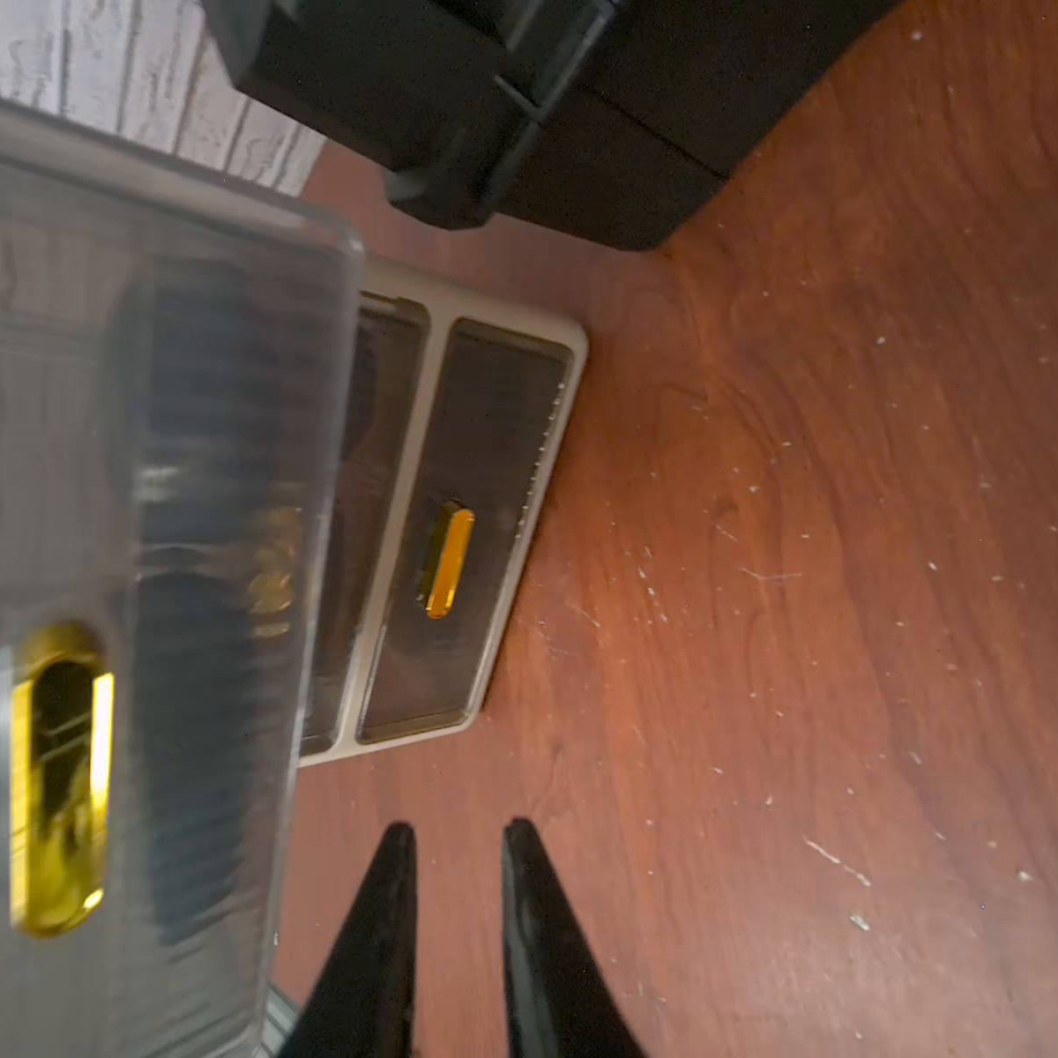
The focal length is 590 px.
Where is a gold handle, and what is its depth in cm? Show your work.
Location: (65, 681)
Endpoints: (55, 934), (65, 621)
Apparent size = √((65 - 55)² + (934 - 621)²) = 313 px
Actual size ≈ 5.2 cm
Distance = focal length × actual size / apparent size = 590 × 5.2 / 313 = 9.8 cm
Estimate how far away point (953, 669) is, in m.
0.160
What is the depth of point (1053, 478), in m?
0.145
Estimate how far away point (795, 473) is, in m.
0.194
